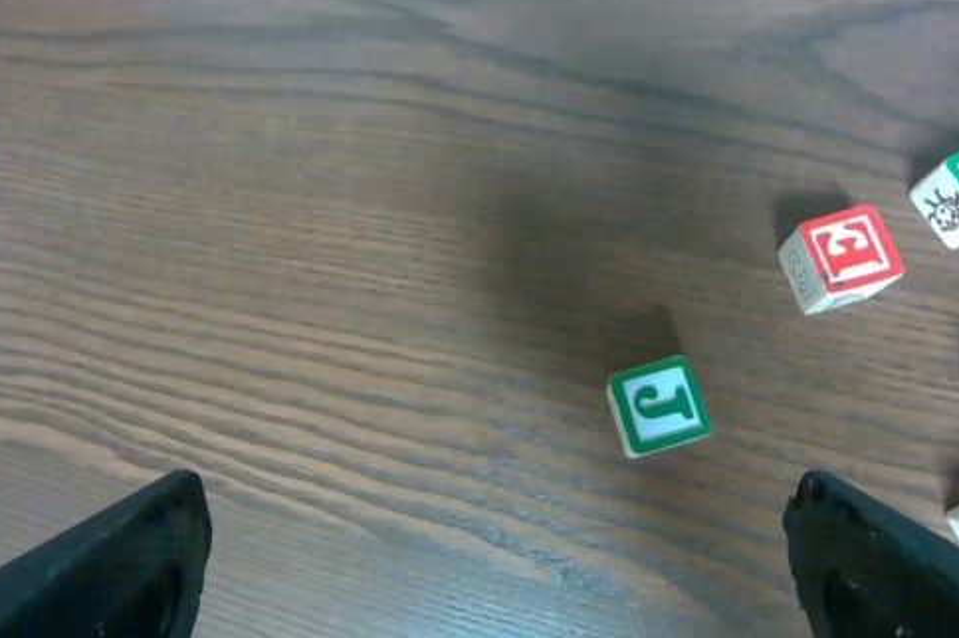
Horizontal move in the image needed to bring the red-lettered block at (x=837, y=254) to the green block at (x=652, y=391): left.
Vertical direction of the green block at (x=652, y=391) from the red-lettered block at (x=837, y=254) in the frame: down
